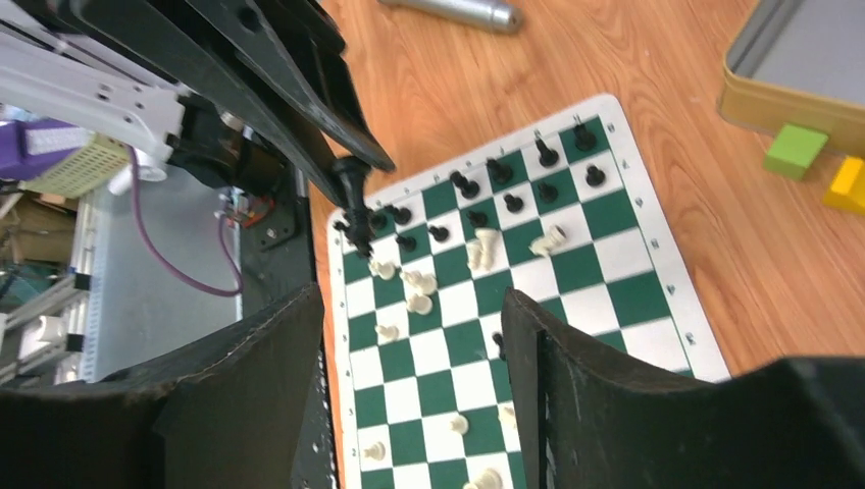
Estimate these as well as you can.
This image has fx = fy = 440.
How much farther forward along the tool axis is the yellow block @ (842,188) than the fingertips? 11.8 cm ahead.
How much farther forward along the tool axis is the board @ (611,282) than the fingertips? 11.6 cm ahead.
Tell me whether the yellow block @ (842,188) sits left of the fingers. no
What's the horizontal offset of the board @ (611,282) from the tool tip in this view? Roughly 15.1 cm right for the board @ (611,282).
